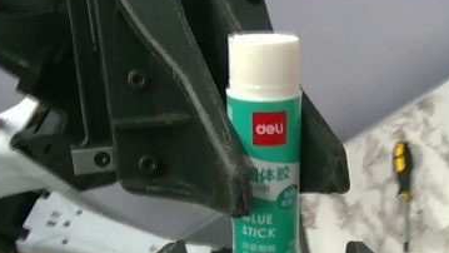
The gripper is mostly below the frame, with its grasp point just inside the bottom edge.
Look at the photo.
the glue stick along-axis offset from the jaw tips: 1.2 centimetres.
